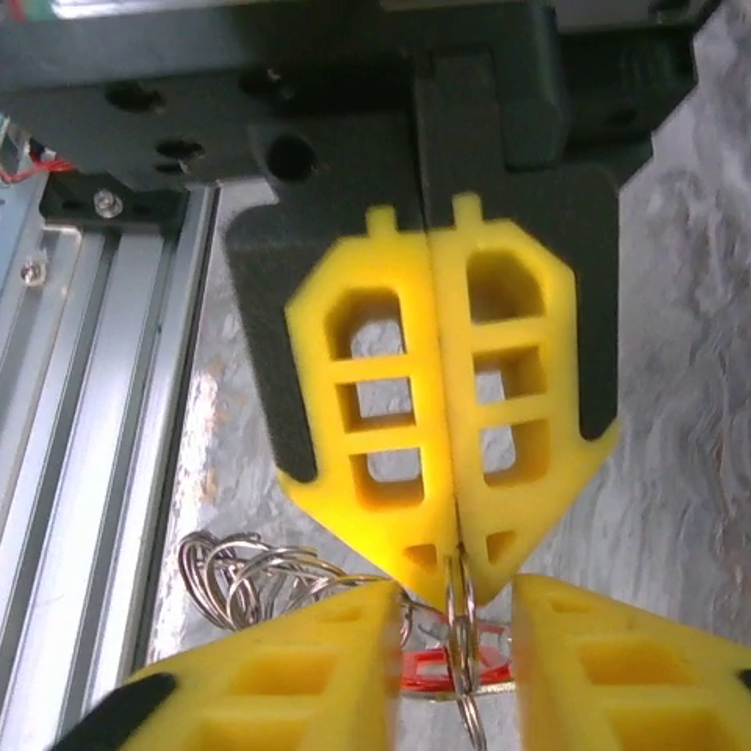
the aluminium rail at x=43, y=391 side relative to gripper (left/right)	left
the aluminium rail at x=43, y=391 distance to camera	284 mm
